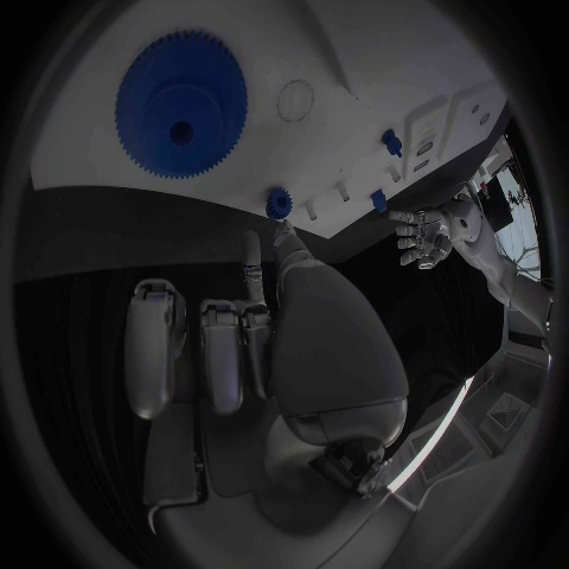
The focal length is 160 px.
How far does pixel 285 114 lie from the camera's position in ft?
0.251

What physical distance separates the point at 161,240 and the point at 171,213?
3.8 centimetres

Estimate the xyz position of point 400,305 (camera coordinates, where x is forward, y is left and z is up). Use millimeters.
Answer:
(681, -617, -87)

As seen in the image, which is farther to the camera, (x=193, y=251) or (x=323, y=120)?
(x=193, y=251)

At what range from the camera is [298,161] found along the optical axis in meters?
0.116

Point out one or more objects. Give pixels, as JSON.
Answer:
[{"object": "large blue gear", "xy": [180, 106]}]

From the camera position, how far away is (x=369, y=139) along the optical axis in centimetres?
10.8

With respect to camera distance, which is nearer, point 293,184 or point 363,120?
point 363,120

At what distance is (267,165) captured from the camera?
0.109 m

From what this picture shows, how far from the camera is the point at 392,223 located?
390 millimetres

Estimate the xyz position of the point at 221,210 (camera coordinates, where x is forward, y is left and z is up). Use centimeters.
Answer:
(13.6, 5.5, 5.5)

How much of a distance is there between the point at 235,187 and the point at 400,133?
0.536 ft

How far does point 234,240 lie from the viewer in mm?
198

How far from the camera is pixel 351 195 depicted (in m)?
0.188

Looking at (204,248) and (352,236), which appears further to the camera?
(352,236)

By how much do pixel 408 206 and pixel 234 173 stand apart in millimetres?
410

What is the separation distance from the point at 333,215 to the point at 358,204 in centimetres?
4.4

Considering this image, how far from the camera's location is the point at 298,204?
172 mm
